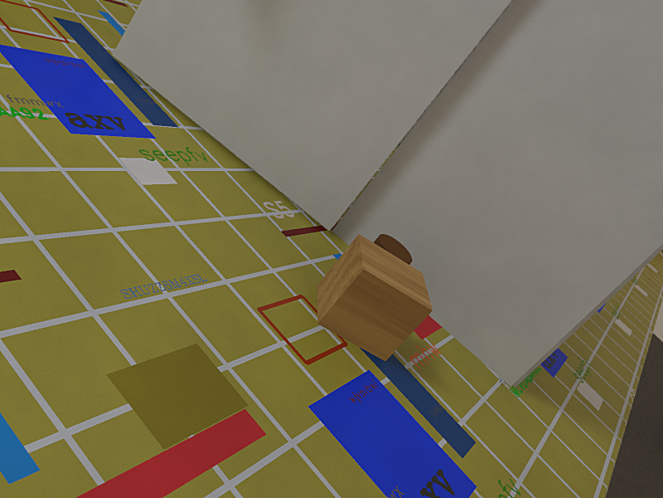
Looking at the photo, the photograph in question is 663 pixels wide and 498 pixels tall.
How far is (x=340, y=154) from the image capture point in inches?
17.17

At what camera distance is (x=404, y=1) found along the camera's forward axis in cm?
39.8

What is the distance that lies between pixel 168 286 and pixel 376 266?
10.9cm

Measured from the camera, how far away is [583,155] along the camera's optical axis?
40.0 centimetres

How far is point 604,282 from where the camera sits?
41.4cm

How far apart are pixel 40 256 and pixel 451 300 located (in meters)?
0.266

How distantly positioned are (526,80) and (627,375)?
0.352 meters

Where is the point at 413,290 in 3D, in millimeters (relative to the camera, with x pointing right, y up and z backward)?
(44, -22, -362)

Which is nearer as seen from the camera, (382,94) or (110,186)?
(110,186)

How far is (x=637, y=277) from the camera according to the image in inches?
41.50

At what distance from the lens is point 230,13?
1.400ft

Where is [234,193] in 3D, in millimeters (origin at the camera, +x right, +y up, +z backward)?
(-59, 34, -416)

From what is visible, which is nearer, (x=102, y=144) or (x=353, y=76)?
(x=102, y=144)

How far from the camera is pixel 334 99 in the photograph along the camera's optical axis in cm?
42.6

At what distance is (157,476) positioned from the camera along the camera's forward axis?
0.223 meters

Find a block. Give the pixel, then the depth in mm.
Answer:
[372, 298], 352 mm

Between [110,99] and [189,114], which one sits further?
[189,114]

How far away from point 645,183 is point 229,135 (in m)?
0.258
